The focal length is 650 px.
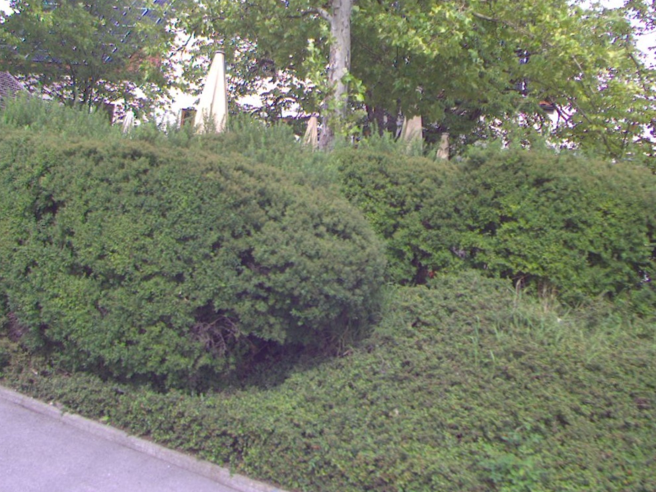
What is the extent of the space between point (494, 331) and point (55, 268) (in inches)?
108

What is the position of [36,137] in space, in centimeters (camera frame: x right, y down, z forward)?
(-209, -74, 455)

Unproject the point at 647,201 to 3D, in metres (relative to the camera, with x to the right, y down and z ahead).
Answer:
(2.11, -0.28, 4.41)

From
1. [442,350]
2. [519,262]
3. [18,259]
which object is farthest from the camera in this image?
[519,262]

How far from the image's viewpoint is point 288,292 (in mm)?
3547

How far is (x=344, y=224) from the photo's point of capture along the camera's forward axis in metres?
3.88

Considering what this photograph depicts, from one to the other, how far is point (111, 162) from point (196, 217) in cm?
79

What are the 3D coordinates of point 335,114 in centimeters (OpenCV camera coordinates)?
(11, -176, 906)

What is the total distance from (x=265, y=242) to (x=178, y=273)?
0.52 metres

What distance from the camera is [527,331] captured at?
3.94 meters

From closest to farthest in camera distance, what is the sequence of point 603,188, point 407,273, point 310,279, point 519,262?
1. point 310,279
2. point 603,188
3. point 519,262
4. point 407,273

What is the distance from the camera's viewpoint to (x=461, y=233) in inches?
198

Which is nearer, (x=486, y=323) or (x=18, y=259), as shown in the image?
(x=486, y=323)

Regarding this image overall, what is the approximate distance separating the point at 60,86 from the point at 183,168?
73.7ft

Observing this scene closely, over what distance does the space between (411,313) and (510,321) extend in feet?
2.00

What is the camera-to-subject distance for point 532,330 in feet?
13.0

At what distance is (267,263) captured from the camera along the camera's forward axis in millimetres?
3482

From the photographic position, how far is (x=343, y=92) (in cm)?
911

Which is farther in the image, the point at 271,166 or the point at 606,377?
the point at 271,166

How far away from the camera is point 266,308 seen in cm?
355

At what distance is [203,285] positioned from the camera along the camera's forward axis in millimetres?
3539

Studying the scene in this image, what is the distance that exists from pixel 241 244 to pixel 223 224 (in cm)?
14

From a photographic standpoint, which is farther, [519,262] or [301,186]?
[519,262]
